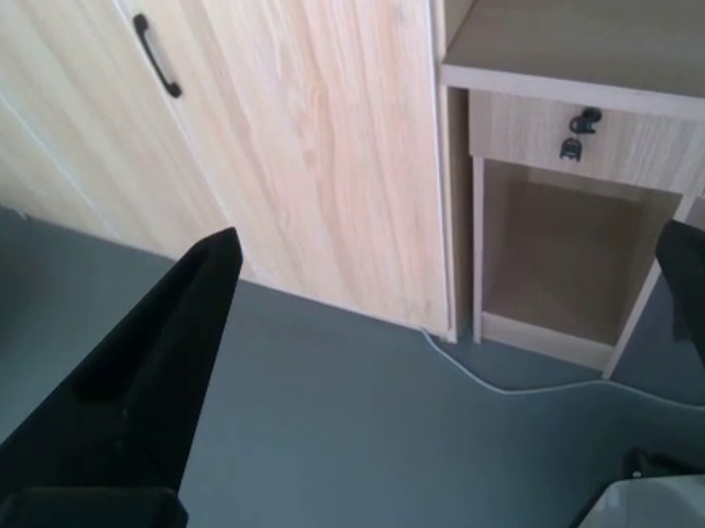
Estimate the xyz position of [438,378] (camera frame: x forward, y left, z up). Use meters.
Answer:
(1.048, -0.170, -0.224)

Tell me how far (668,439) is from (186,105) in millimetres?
955

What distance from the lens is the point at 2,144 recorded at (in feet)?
3.71

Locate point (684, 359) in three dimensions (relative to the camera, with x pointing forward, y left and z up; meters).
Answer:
(0.976, -0.626, -0.180)

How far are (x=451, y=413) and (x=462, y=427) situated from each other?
34 mm

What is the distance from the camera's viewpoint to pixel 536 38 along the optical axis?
576 mm

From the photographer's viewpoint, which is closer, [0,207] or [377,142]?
[377,142]

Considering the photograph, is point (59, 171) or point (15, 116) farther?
point (59, 171)

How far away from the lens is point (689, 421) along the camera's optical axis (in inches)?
36.10

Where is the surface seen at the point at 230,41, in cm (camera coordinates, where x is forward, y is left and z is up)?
(66.8, 14.3, 26.7)

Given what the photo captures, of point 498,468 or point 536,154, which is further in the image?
point 498,468

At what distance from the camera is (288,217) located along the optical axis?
0.92 meters

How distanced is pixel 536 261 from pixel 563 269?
5.4cm

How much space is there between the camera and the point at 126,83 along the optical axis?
81.4 centimetres

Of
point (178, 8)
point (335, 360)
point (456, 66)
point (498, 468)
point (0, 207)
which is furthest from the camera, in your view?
point (0, 207)

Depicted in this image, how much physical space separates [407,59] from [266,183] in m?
0.35

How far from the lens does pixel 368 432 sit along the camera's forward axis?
101.3 cm

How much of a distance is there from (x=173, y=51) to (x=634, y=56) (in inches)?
21.71

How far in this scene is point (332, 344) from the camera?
113.5 cm

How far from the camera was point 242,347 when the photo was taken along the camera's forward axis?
116.9 cm

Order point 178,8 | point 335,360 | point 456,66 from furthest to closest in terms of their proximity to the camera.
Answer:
point 335,360, point 178,8, point 456,66

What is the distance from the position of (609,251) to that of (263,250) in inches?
25.89

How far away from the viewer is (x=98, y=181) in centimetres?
108.8
